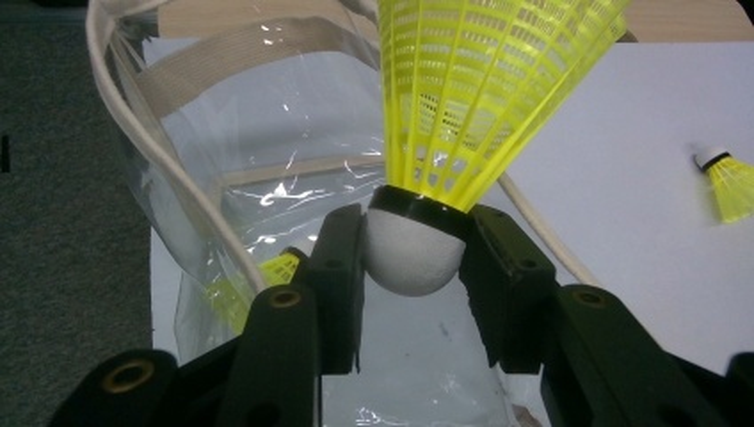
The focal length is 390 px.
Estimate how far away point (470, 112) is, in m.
0.084
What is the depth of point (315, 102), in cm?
34.9
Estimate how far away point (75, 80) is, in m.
1.001
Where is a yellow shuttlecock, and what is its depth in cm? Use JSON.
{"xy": [729, 173], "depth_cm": 39.8}
